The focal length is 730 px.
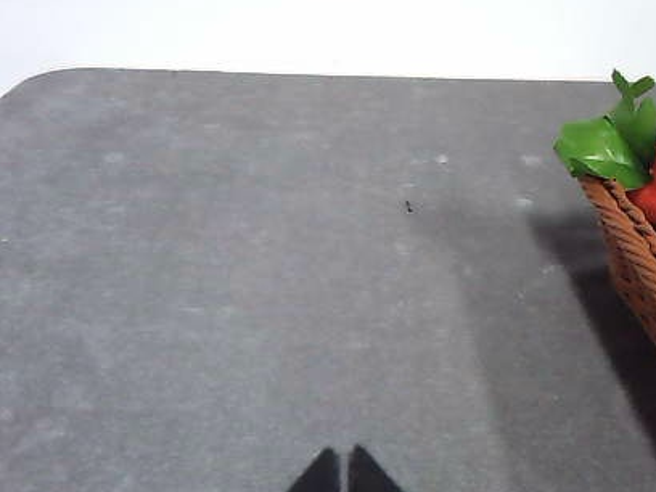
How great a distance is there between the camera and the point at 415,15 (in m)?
0.713

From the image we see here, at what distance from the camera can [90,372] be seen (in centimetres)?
33.2

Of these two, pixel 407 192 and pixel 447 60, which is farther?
pixel 447 60

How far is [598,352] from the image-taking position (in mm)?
346

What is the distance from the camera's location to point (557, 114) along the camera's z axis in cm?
64.6

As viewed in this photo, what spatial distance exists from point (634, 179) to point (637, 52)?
0.427 m

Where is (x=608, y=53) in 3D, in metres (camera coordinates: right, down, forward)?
(0.275, -0.188, 0.727)

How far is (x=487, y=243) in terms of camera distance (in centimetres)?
44.1

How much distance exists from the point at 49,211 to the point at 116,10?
1.030 ft

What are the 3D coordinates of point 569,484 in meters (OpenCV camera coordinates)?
(0.093, 0.092, 0.274)

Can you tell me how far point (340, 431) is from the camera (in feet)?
0.982

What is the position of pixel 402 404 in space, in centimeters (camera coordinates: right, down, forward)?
(3.3, 6.9, 31.4)

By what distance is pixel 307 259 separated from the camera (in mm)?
423

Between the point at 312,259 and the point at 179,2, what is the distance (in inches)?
15.48

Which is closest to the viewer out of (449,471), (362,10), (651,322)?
(449,471)

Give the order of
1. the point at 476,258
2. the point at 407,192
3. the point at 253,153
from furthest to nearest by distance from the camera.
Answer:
the point at 253,153 → the point at 407,192 → the point at 476,258

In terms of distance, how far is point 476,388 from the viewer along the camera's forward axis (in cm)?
32.4

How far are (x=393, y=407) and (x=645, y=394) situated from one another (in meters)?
0.113

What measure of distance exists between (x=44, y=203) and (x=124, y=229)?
2.73 inches

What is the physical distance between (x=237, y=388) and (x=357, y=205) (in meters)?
0.196

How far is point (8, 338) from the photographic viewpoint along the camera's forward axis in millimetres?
354

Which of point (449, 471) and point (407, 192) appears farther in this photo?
point (407, 192)

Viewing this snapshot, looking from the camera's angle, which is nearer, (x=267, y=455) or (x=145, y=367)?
(x=267, y=455)
